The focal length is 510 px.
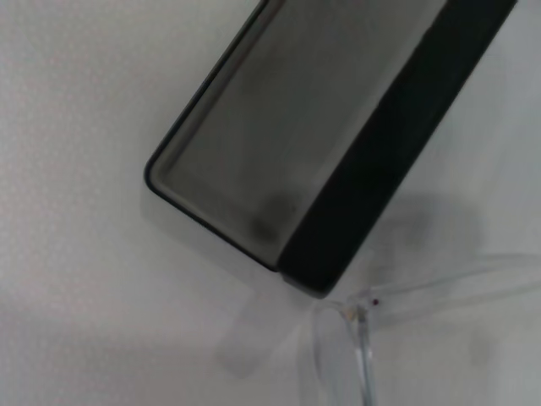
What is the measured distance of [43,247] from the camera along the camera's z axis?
0.196m

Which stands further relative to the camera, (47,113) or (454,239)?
(454,239)

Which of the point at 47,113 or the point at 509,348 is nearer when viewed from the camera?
the point at 47,113

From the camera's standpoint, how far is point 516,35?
264mm

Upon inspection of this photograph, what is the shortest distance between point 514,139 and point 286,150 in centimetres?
12.7

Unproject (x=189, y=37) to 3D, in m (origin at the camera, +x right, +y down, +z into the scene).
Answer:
(-0.035, -0.068, 0.211)

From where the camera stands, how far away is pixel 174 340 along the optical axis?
21.4 centimetres

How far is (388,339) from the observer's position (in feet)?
0.813

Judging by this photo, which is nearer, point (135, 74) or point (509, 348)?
point (135, 74)

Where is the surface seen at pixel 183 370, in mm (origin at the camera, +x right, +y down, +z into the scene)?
(-39, 69, 216)

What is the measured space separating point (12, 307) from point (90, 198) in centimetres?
4.9

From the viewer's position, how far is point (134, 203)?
0.677 feet

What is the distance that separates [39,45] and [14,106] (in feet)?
0.082

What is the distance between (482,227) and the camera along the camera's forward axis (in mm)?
262

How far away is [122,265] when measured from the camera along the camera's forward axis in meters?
0.206

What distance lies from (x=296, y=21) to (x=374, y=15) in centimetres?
3.7

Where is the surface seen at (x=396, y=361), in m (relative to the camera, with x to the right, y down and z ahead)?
(0.058, 0.076, 0.250)

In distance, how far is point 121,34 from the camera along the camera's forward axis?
202 mm

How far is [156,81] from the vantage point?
0.680ft

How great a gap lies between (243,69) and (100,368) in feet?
0.441

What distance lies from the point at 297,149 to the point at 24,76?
0.362 ft
